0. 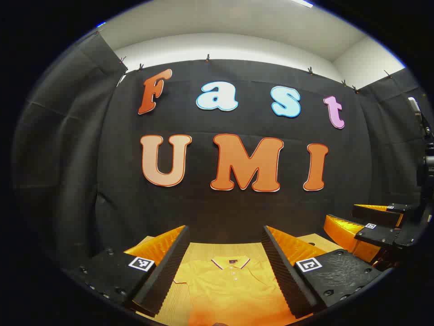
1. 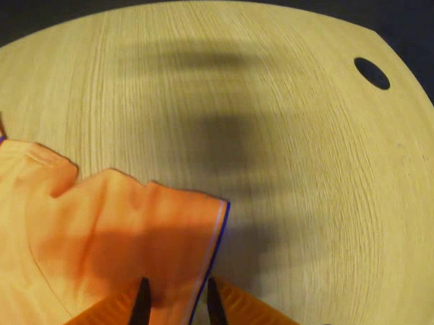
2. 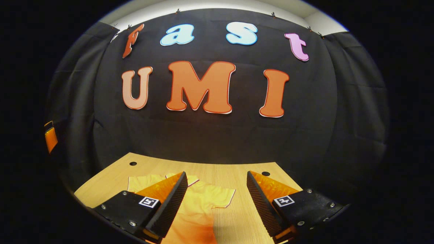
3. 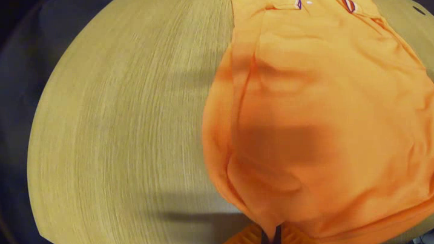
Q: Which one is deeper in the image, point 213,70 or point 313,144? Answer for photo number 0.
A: Point 213,70
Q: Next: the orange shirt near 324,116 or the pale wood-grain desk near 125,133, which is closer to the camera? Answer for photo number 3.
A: The orange shirt
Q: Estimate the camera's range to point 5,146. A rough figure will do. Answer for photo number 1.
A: 5 inches
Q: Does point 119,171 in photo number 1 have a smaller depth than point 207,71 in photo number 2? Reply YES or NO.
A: YES
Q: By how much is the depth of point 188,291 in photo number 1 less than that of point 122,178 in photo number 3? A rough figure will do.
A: 2 inches
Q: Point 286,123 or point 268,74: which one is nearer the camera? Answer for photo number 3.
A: Point 286,123
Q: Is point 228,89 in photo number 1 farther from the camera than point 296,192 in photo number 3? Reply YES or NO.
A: YES
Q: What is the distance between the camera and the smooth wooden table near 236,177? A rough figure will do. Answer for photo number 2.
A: 21 inches
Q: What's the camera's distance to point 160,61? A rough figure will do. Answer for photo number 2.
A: 21 inches
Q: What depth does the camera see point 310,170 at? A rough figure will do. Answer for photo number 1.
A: 6 inches
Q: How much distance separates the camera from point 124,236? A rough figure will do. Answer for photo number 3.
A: 6 inches
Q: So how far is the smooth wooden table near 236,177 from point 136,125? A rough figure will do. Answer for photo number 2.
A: 27 inches
